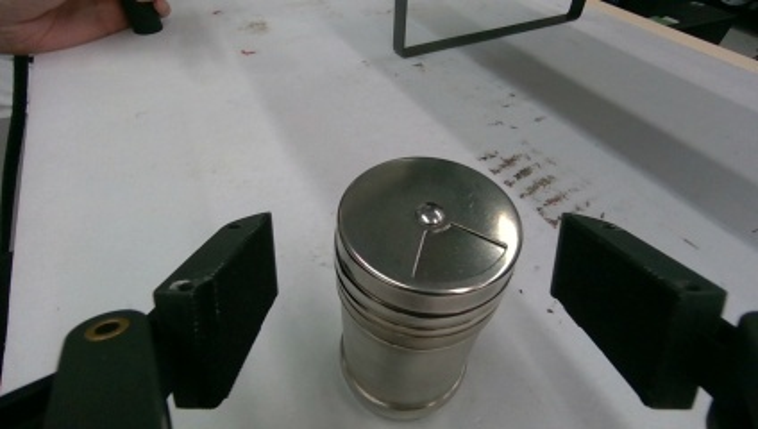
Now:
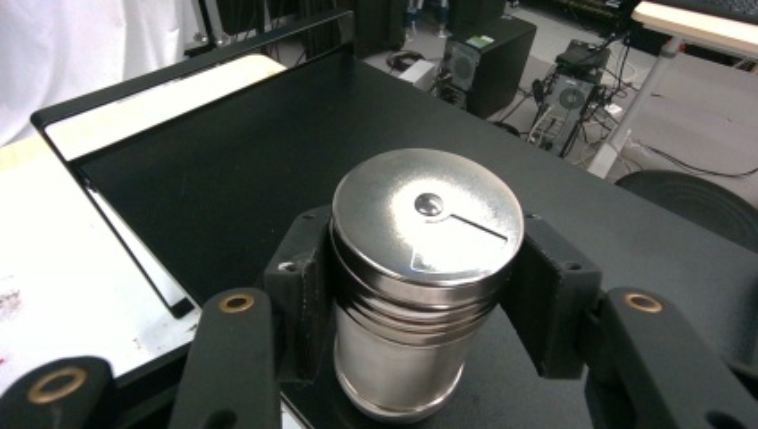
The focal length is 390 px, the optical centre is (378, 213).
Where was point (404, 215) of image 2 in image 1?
moved
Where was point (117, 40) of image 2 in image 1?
out of view
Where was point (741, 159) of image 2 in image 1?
out of view
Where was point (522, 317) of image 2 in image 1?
on the gripper
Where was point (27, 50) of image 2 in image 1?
out of view
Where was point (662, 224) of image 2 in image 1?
out of view
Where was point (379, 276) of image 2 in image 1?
moved
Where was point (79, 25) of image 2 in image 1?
out of view
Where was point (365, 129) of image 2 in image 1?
out of view
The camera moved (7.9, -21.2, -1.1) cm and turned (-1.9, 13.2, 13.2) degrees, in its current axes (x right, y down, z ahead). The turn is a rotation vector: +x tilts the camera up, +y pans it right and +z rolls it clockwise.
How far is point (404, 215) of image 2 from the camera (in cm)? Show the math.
In image 1: it moved, so can't triangulate
Estimated depth ~ 6.8 cm
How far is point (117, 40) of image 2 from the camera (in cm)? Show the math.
In image 1: out of view, so can't triangulate
Estimated depth ~ 136.2 cm
